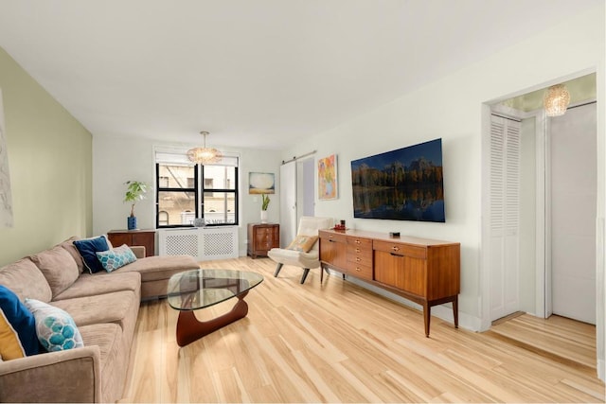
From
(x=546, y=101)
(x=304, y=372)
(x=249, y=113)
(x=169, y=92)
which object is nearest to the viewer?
(x=304, y=372)

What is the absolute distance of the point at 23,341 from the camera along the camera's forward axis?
1.31 meters

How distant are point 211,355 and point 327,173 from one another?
329 centimetres

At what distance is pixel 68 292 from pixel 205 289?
1.09 m

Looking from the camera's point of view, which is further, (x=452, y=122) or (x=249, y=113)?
(x=249, y=113)

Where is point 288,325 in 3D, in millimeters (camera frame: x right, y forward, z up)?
(-136, 2707, -1153)

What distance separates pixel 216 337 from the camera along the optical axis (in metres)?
2.49

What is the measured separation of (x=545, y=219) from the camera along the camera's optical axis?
2934mm

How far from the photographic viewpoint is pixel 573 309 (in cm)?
284

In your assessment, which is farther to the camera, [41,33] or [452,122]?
[452,122]

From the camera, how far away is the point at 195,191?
6023mm

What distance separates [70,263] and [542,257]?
4.61 m

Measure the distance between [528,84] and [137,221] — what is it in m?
5.85

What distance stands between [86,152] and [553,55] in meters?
5.89

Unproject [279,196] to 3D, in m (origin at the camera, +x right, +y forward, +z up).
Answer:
(-0.53, 6.62, 0.13)

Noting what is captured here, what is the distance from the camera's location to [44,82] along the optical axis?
2.94 meters

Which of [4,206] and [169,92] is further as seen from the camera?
[169,92]

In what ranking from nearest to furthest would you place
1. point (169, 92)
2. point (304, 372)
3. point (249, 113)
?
point (304, 372) < point (169, 92) < point (249, 113)

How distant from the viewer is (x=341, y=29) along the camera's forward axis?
2.08 m

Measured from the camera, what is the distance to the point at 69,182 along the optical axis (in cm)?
380

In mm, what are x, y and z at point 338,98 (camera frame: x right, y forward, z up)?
(421, 3455, 1225)

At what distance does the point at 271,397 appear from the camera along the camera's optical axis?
170cm

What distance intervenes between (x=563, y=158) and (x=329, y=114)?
8.57 ft
